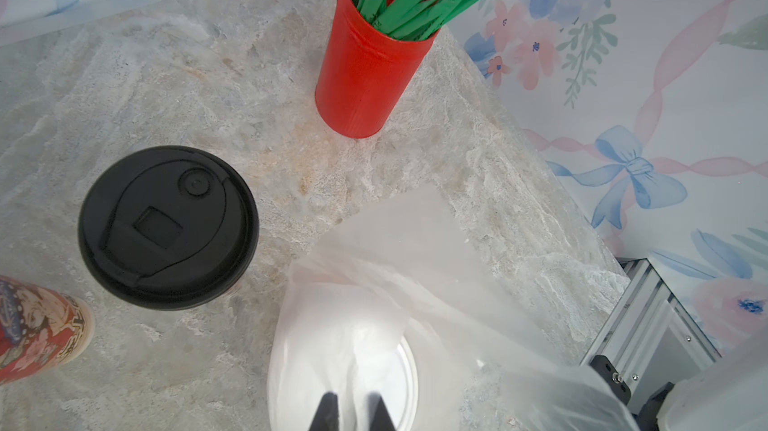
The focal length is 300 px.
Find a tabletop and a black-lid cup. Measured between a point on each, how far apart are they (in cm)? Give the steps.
Tabletop: at (164, 402), depth: about 28.5 cm
Black-lid cup: at (169, 226), depth: about 15.9 cm
Gap in the image plane: about 17.4 cm
Depth gap = 28.5 - 15.9 = 12.6 cm
Distance = sqrt(gap in the image plane^2 + depth gap^2) = sqrt(17.4^2 + 12.6^2) = 21.5 cm
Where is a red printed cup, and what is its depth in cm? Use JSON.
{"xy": [19, 332], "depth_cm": 18.3}
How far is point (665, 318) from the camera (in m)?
0.510
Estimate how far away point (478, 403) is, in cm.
36.8
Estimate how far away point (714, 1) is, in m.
0.338
